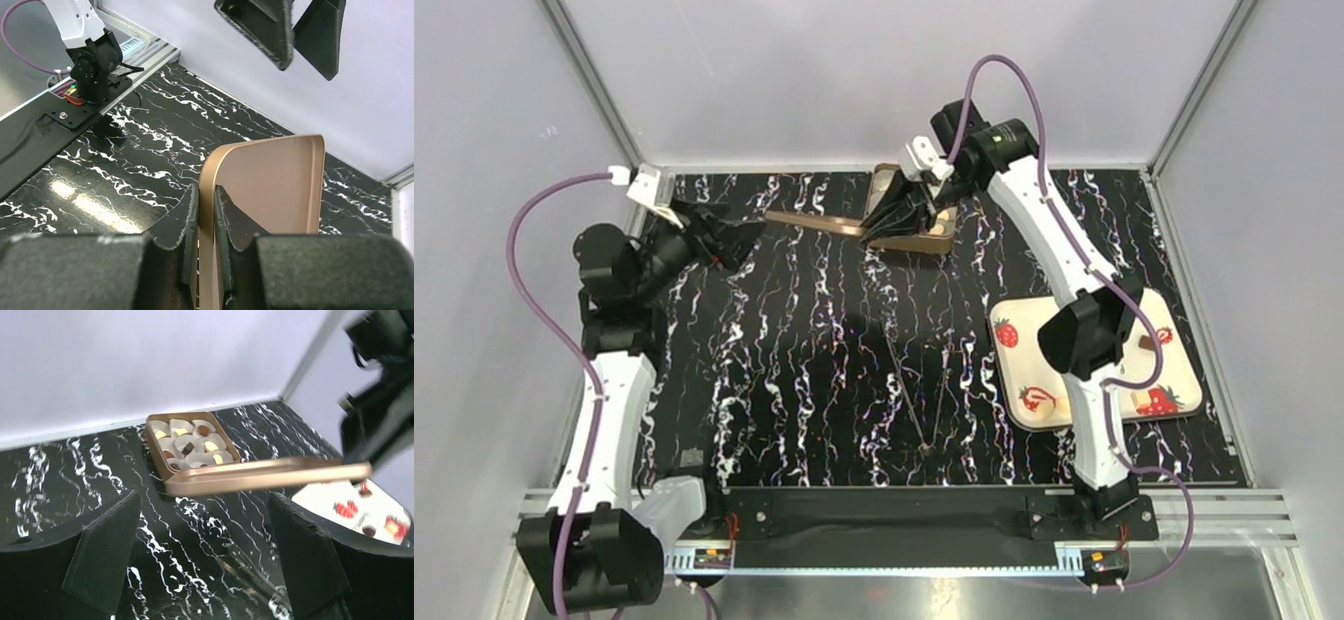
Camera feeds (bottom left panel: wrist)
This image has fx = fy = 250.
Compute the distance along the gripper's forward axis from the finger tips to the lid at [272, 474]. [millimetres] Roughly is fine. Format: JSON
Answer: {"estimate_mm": 49}
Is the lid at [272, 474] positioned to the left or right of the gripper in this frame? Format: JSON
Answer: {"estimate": "right"}
